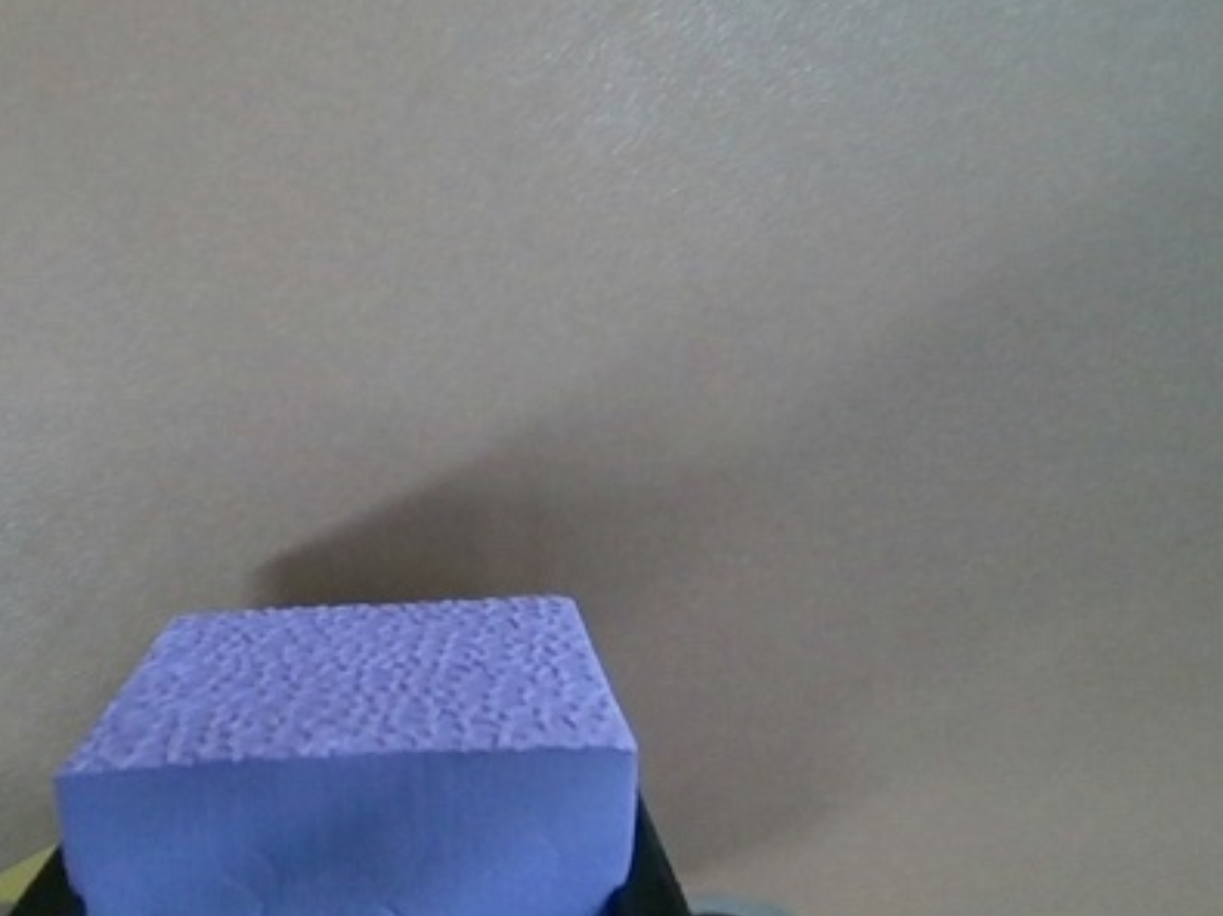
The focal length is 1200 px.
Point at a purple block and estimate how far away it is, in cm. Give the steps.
Location: (348, 821)
Edge pixels: (69, 863), (626, 863)
Span in pixels = 626 - 69 = 557 px
Actual span ≈ 5.8 cm
Distance = focal length * actual span / span in pixels = 1200 * 5.8 / 557 = 12.5 cm
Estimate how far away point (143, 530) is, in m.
0.194
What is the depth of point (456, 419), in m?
0.191
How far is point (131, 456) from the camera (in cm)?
19.3
